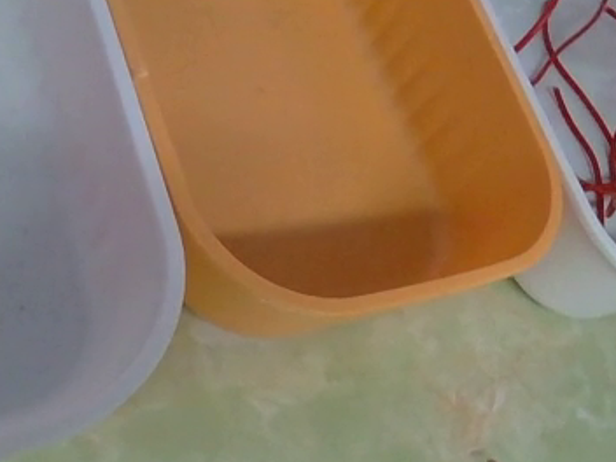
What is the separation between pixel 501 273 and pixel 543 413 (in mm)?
102

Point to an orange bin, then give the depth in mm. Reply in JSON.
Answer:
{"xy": [522, 160], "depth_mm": 289}

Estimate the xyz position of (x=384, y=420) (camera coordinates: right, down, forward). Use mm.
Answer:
(31, 77, 275)

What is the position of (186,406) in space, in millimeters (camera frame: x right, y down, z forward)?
(-44, 64, 243)

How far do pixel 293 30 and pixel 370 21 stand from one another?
0.135ft

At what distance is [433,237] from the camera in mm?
320

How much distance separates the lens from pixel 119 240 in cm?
22.3

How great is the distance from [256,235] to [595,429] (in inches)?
7.28

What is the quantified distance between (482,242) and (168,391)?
0.483 feet

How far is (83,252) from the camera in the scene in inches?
9.68

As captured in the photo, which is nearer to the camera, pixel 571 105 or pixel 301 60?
pixel 301 60

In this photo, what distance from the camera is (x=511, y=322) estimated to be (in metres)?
0.33

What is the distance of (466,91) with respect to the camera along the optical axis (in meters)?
0.31

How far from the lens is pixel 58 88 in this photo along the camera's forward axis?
256mm

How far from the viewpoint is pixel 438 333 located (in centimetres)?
30.5

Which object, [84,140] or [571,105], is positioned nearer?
[84,140]

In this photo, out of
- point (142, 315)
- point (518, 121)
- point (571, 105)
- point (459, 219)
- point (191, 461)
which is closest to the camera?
point (142, 315)

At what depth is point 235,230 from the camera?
281mm
